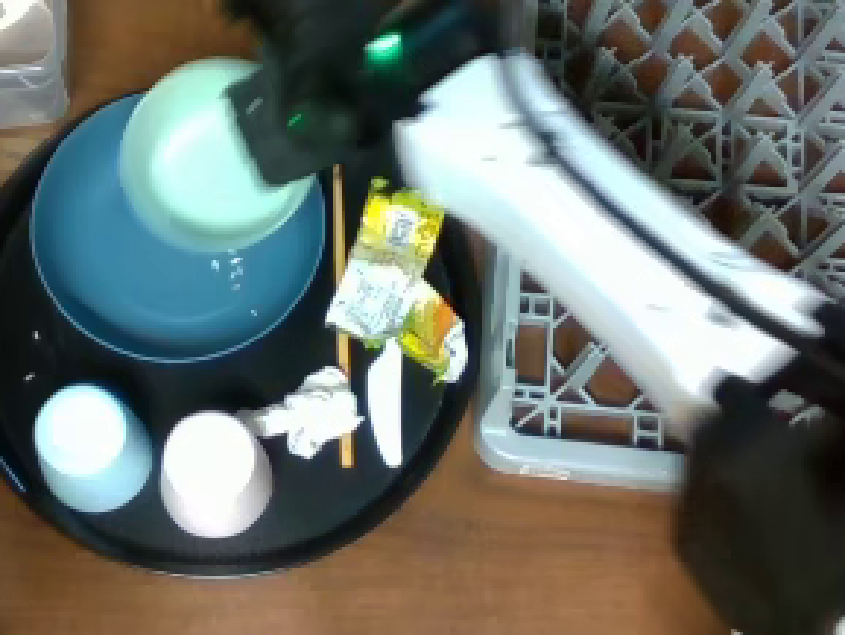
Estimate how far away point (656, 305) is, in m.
0.49
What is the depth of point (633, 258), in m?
0.50
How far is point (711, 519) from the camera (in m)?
0.48
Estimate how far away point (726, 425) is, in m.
0.45
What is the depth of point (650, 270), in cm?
49.8
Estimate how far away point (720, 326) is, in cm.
47.8
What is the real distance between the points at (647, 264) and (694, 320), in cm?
2.8
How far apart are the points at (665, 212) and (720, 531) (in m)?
0.12
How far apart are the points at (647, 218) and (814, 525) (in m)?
0.12
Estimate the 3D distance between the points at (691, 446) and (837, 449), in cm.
8.2
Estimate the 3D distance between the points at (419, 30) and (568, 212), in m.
0.12
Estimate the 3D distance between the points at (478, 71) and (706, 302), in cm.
14.2
